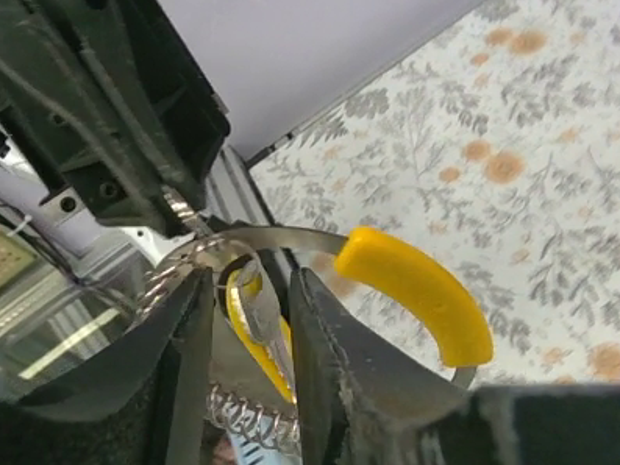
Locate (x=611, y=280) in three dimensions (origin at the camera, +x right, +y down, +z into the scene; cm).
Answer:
(24.4, 3.8, 52.0)

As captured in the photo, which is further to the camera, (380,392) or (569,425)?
(380,392)

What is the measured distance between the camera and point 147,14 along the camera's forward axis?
0.215 m

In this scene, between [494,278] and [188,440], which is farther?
[494,278]

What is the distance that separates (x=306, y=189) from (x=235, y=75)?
191 millimetres

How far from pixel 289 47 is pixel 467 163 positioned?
298 mm

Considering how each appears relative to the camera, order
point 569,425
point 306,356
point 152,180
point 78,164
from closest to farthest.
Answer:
point 569,425 < point 306,356 < point 152,180 < point 78,164

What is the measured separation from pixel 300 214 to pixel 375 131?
0.137 meters

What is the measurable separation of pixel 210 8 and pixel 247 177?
0.729 ft

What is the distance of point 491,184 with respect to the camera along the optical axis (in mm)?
626

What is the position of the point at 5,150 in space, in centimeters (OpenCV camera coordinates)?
(-27.3, -7.3, 52.1)

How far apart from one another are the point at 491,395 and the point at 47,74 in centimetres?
17.2

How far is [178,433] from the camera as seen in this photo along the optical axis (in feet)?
0.268

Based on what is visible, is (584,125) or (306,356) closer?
(306,356)

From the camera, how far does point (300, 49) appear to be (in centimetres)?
81.1

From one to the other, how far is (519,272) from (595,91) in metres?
0.216

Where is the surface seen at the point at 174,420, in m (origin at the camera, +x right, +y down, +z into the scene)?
(-0.017, 0.024, 0.078)

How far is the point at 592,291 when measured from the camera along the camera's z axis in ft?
1.710

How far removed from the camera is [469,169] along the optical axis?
2.129 feet

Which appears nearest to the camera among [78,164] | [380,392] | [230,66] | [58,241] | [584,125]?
[380,392]

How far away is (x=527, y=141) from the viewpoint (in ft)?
2.086

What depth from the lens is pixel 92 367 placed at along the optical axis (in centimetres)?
8.5

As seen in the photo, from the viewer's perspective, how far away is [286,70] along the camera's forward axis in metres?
0.825
